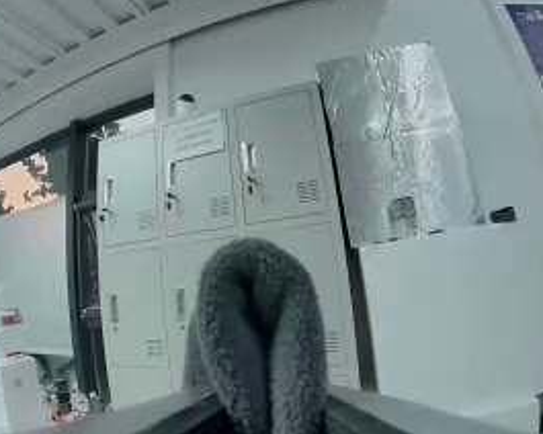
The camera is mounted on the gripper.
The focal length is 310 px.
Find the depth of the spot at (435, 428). It's about 63 mm away.
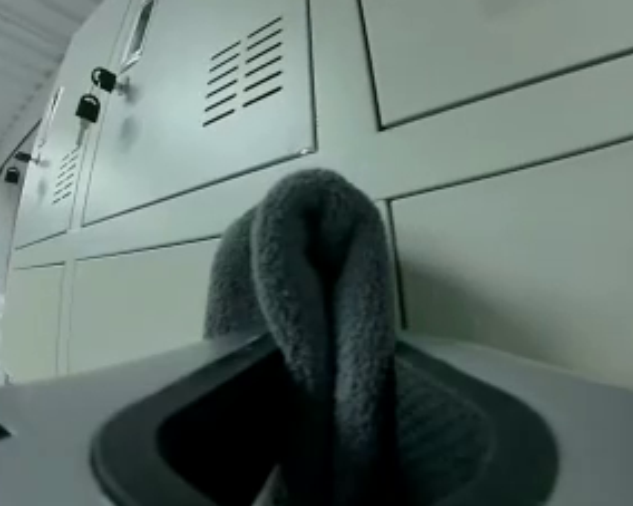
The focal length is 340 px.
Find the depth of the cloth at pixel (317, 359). It's about 95 mm away.
